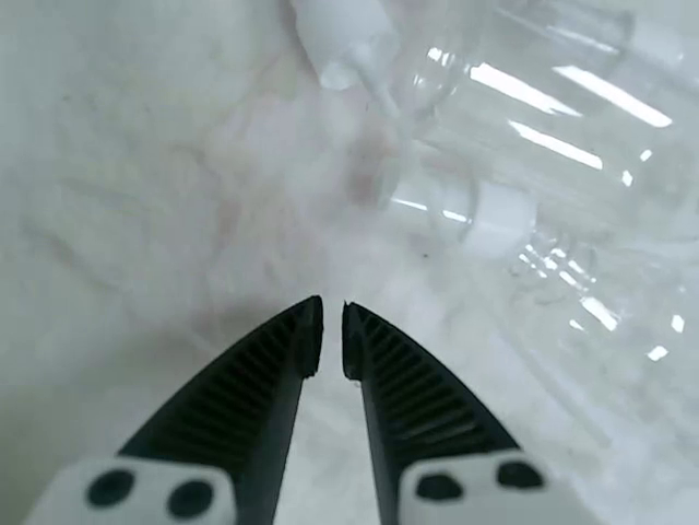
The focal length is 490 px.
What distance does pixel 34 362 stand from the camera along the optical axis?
0.128 metres

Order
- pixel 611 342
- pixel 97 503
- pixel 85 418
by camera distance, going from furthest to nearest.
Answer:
pixel 611 342 → pixel 85 418 → pixel 97 503

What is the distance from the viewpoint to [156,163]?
14.3cm

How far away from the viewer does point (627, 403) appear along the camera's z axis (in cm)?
17.3

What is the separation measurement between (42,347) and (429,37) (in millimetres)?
149

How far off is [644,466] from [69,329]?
0.622ft

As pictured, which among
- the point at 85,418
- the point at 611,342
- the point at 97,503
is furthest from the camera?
the point at 611,342

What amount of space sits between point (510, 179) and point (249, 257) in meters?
0.093

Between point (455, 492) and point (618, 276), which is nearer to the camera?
point (455, 492)

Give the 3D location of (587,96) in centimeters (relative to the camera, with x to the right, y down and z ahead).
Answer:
(8.3, -6.0, 18.0)

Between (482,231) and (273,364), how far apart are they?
0.081 metres

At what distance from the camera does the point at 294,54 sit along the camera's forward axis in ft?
0.506

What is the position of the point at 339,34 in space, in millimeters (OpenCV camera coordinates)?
(-6, -70, 152)

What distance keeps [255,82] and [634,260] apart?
0.479 feet

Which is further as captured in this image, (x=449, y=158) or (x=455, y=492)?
(x=449, y=158)

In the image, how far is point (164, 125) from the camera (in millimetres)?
144

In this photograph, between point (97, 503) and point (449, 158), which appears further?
point (449, 158)

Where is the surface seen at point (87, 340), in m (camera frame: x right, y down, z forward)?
(-0.073, 0.021, 0.132)

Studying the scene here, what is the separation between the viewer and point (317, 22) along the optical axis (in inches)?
5.94

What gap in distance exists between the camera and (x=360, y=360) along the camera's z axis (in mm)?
121

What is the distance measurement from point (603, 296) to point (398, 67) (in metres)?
0.107

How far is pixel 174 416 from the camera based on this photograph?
0.304 ft

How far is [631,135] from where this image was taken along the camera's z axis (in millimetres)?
184
